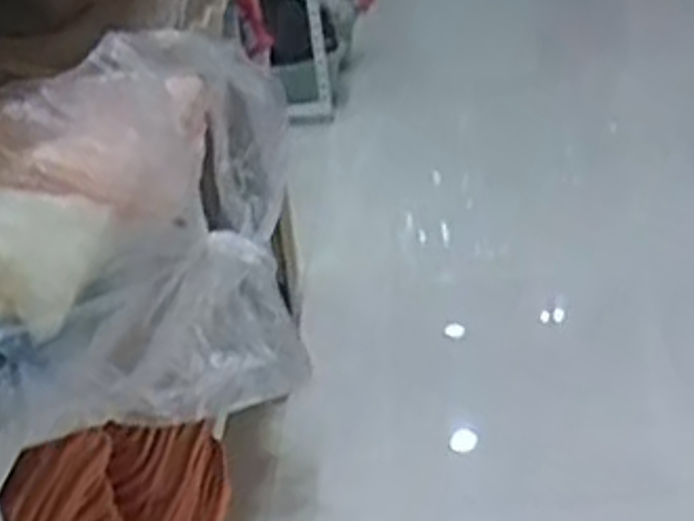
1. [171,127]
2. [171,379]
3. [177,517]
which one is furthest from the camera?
[177,517]

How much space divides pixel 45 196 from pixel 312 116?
1.889 metres

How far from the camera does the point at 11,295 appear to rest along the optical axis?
617 millimetres

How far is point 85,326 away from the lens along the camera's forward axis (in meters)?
0.645

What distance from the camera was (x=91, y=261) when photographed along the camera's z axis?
0.669 meters

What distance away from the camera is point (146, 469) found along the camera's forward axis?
3.015 ft

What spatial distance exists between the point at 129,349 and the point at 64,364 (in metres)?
0.040

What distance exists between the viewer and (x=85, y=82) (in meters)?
0.715

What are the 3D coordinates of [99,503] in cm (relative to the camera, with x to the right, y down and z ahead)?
(-14.8, 14.6, 79.2)

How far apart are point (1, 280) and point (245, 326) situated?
0.475 feet

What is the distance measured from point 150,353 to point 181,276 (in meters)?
0.058

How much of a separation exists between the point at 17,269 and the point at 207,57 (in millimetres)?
222

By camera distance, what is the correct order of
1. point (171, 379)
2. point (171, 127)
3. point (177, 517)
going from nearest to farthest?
point (171, 379), point (171, 127), point (177, 517)

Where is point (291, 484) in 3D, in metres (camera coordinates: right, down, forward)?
(-0.058, 0.235, 1.376)

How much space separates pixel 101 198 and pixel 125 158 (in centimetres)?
3.1

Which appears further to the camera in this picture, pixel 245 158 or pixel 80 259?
pixel 245 158

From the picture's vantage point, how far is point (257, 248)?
72.6 cm

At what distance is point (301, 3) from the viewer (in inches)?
96.20

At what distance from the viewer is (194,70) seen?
78.8 centimetres

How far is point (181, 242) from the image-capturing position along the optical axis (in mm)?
722

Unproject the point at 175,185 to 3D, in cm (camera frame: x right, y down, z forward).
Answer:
(-9.6, -4.2, 73.3)

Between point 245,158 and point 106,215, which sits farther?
point 245,158

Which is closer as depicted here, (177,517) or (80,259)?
(80,259)
